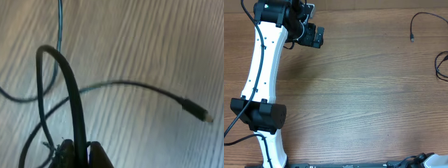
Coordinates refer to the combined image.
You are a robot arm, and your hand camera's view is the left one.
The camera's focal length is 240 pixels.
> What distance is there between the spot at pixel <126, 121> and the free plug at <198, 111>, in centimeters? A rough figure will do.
9 centimeters.
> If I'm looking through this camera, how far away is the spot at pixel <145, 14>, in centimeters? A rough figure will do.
33 centimeters.
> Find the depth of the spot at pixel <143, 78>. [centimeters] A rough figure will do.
32 centimeters.
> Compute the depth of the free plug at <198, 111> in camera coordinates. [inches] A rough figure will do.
13 inches.
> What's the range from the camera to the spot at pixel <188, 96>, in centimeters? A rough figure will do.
32 centimeters.
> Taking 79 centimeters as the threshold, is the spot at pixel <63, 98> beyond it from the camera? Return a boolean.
False
